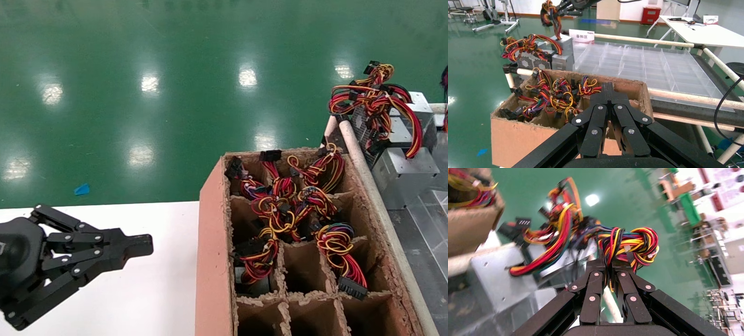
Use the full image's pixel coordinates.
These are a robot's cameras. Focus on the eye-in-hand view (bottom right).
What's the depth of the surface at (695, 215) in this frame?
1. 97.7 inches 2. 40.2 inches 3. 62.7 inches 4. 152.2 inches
4.

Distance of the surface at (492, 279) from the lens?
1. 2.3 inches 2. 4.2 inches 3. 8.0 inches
3.

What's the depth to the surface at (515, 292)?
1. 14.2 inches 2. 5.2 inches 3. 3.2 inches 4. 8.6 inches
4.

